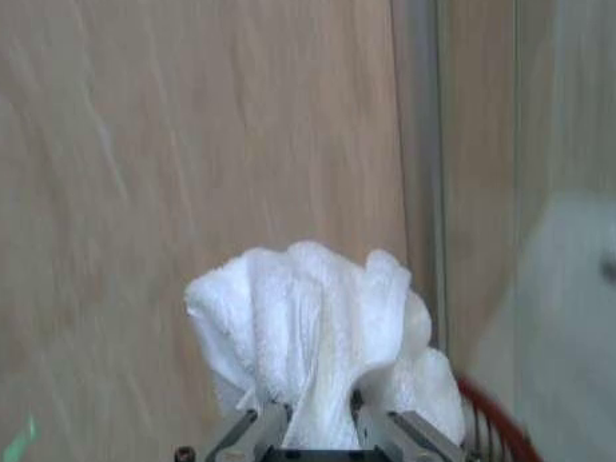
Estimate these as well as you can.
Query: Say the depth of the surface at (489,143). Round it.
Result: approx. 20 in
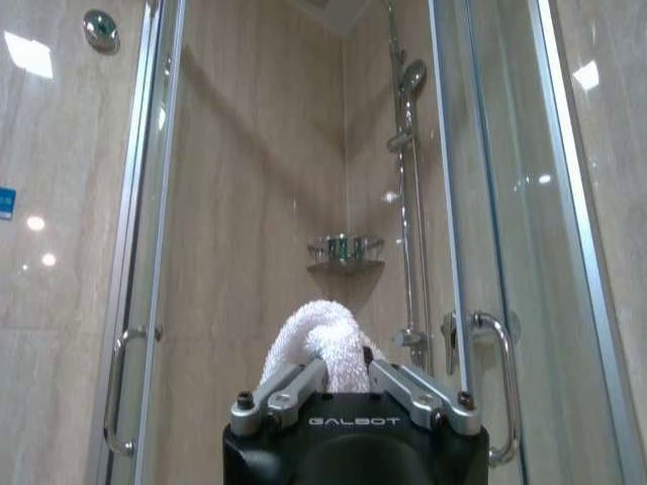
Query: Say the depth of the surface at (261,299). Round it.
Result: approx. 47 in
